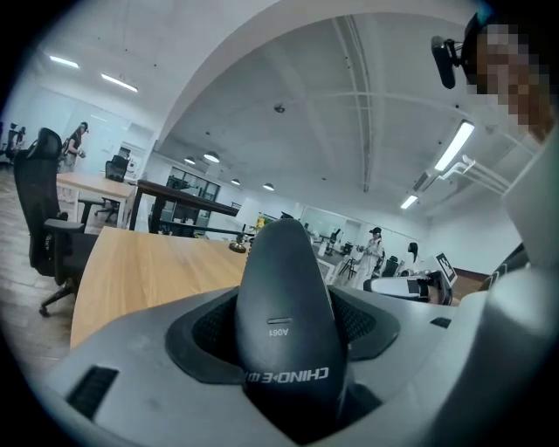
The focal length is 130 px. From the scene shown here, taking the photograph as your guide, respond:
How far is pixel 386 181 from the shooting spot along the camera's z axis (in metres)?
3.490

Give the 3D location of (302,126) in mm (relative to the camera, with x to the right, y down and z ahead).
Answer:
(505, -2324, 2730)

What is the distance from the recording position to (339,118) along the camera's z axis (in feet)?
7.172

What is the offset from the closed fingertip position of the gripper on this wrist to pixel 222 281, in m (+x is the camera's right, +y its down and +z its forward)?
(-0.247, 0.184, 0.371)

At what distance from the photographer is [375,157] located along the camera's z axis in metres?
2.782

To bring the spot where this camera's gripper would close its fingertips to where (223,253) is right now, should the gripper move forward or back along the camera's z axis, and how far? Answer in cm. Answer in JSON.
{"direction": "forward", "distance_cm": 63.6}

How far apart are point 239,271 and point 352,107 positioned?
3090 mm

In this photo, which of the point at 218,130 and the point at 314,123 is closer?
the point at 314,123

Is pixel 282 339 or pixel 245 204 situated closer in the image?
pixel 282 339

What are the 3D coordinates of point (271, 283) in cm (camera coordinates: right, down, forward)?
(-0.8, 4.5, 9.4)

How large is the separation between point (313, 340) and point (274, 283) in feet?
0.154

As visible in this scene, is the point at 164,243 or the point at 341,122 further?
the point at 341,122

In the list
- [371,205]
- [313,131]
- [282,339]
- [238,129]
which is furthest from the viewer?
[371,205]

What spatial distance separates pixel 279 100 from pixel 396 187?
4301 mm

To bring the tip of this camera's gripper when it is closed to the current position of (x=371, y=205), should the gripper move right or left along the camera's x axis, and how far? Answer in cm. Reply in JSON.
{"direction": "right", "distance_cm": 343.1}

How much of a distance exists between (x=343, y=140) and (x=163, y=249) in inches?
147.10

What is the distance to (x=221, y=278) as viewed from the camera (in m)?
0.500

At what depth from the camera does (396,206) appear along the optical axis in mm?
4118

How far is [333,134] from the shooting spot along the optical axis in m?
2.706

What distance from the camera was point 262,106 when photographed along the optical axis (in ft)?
7.838

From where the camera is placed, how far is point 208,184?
5.540 meters

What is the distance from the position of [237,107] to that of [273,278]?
385.2 centimetres

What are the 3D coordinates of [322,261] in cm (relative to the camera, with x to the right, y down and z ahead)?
(56.1, 52.7, 171.6)

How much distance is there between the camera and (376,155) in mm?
2709

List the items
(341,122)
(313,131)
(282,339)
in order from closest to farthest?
1. (282,339)
2. (341,122)
3. (313,131)

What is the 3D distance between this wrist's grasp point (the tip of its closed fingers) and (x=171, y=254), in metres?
0.633

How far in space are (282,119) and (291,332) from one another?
3.636m
